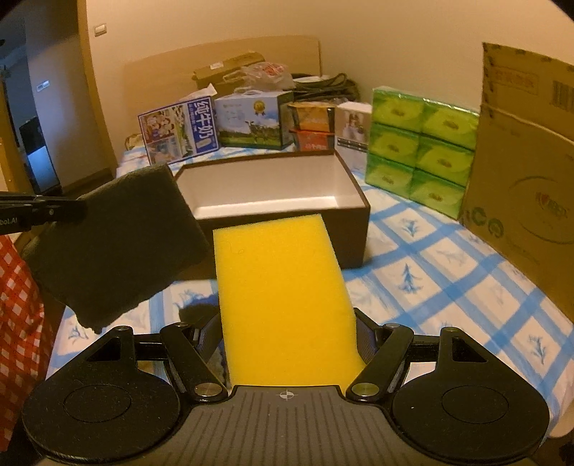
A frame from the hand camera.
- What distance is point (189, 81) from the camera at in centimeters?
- It's about 135.7 cm away.
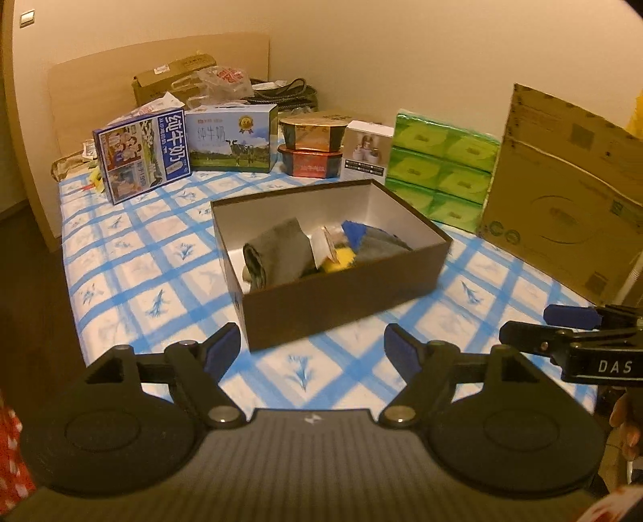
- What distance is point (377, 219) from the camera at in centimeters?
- It's about 63.6 cm away.
